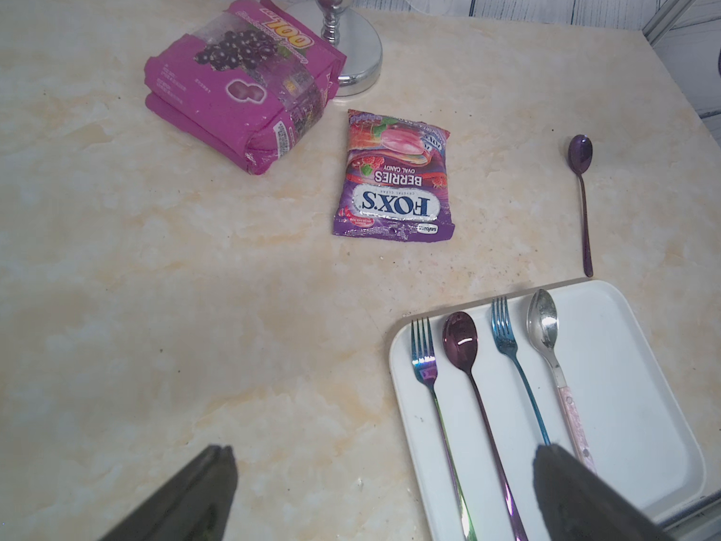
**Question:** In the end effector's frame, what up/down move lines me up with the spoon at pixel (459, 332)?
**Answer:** The gripper's vertical error to the spoon at pixel (459, 332), expressed in its own frame, is 10.1 cm down.

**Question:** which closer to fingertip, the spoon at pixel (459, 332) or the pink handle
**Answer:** Of the spoon at pixel (459, 332) and the pink handle, the one closer to the gripper's fingertips is the spoon.

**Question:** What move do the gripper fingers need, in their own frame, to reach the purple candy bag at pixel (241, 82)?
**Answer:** To land the fingertips on the purple candy bag at pixel (241, 82), translate the gripper 12.1 cm to the left, 9.7 cm up and 27.9 cm forward.

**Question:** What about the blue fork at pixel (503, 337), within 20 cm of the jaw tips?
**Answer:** no

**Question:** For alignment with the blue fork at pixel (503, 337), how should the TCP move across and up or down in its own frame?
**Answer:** To center the blue fork at pixel (503, 337) on the tool axis, the gripper moves 13.8 cm to the right and 12.3 cm down.

